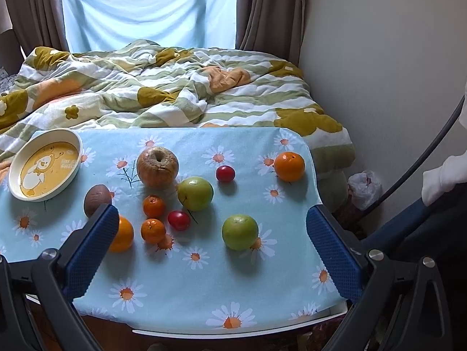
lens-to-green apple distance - 0.277 metres.
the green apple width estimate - 0.051 metres.
